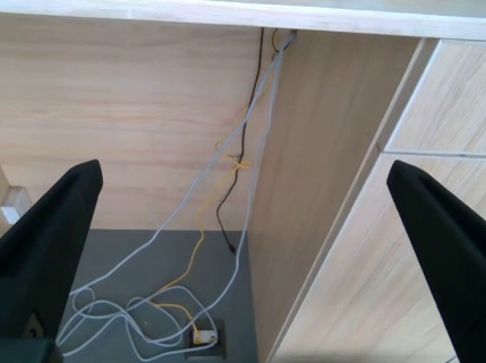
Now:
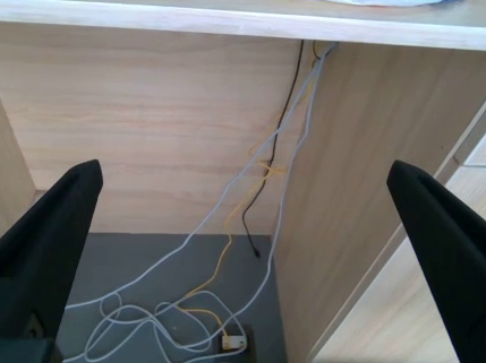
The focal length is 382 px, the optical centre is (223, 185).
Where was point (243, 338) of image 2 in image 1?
[213, 333]
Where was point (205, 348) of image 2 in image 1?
[176, 343]
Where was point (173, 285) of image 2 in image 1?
[147, 280]
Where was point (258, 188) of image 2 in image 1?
[231, 183]
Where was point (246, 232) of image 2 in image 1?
[220, 228]
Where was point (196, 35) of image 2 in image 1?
[157, 29]
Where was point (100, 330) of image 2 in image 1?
[71, 325]
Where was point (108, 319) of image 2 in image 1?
[80, 314]
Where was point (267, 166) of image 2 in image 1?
[236, 161]
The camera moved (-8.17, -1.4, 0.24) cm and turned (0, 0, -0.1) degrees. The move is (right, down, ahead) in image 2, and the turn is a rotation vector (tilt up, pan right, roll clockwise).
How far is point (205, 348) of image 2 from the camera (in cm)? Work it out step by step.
Match in image 1: (176, 343)
Lens distortion: small
Without the rotation = (176, 343) rotated by (0, 0, 0.1) degrees = (176, 343)
Parallax in x = 176 - 205 = -29 px
Pixels from centre = 176 - 223 = -47 px
Depth = (focal length * move right - pixels from centre * move ahead) / parallax = (382 * (-8.17) - (-47) * 0.24) / (-29) = (-3120.94 - (-11.28)) / (-29) = -3109.66 / (-29) = 107.2 cm
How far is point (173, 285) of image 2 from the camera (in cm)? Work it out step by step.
Match in image 1: (147, 280)
Lens distortion: small
Without the rotation = (147, 280) rotated by (0, 0, 0.1) degrees = (147, 280)
Parallax in x = 147 - 173 = -26 px
Pixels from centre = 147 - 223 = -76 px
Depth = (focal length * move right - pixels from centre * move ahead) / parallax = (382 * (-8.17) - (-76) * 0.24) / (-26) = (-3120.94 - (-18.24)) / (-26) = -3102.7 / (-26) = 119.3 cm
